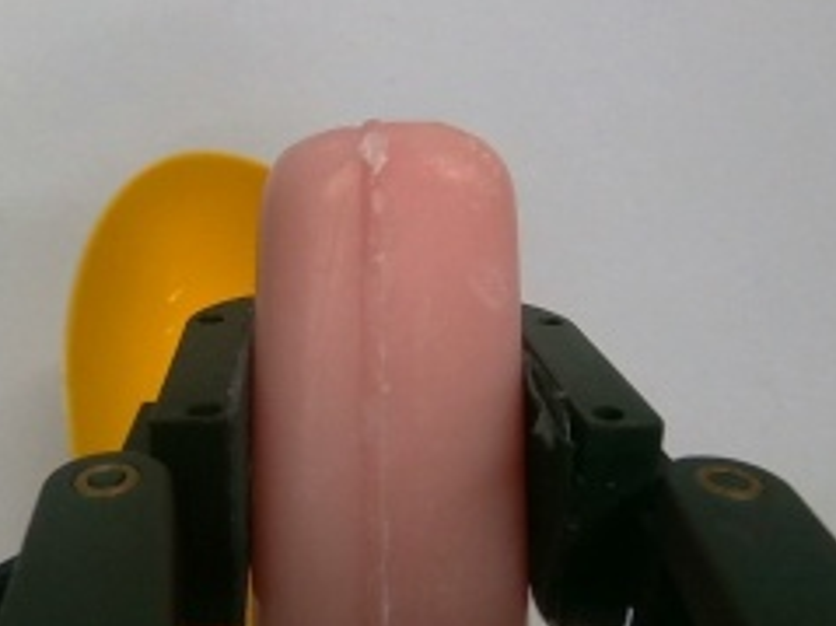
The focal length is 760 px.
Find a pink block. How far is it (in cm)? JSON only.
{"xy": [390, 494], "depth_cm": 7.6}
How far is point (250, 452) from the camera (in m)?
0.086
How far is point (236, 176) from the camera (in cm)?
15.9
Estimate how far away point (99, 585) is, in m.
0.062
